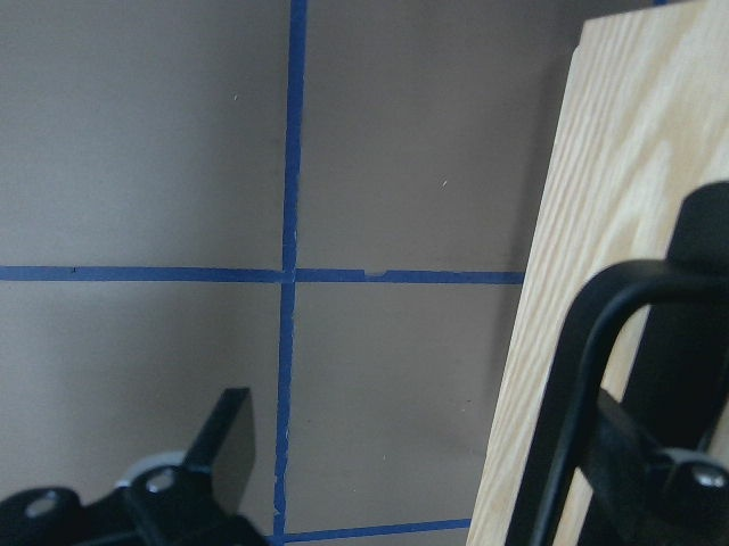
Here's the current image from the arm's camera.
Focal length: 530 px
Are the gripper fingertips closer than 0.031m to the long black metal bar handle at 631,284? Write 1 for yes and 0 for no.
0
